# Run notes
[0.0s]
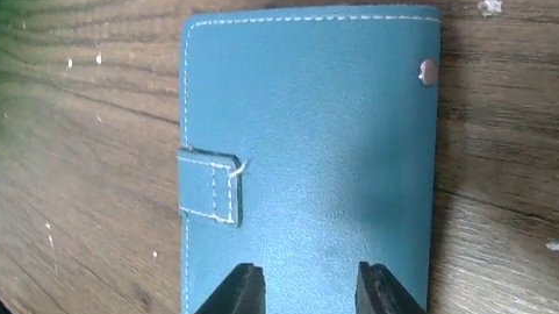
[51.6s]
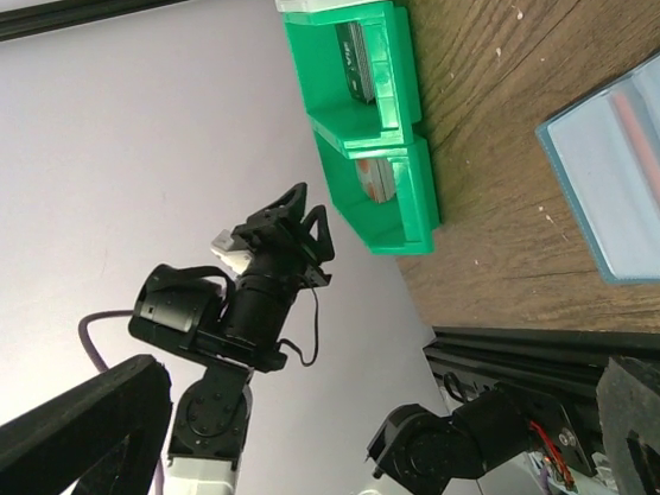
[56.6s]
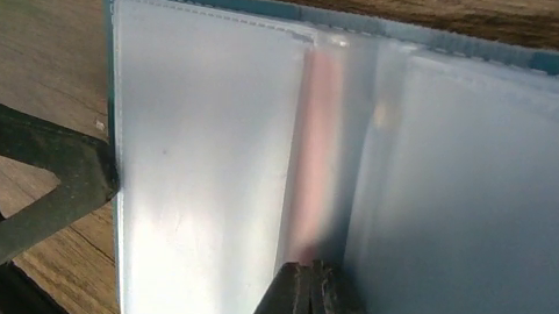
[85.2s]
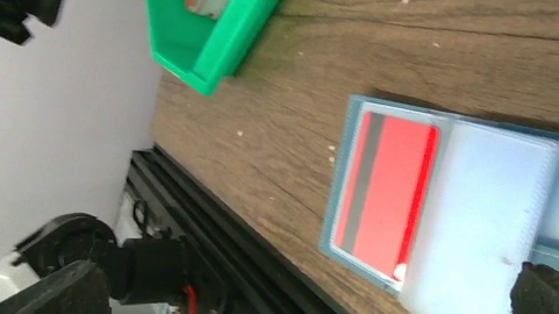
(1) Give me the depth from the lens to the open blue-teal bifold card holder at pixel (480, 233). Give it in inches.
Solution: 7.7
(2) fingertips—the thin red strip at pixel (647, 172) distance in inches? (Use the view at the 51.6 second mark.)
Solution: 7.2
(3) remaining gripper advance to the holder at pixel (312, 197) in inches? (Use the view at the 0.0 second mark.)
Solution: 1.1
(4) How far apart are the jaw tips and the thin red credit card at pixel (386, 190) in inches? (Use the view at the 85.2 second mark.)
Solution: 6.6
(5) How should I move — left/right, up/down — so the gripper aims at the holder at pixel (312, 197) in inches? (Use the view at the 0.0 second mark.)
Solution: 0.0 to the right, 0.2 up
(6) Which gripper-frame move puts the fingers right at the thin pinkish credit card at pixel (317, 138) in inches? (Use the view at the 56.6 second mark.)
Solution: 0.0 to the right, 1.2 up, 0.4 forward
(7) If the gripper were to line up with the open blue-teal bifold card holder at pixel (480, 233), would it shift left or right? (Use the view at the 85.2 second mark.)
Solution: right
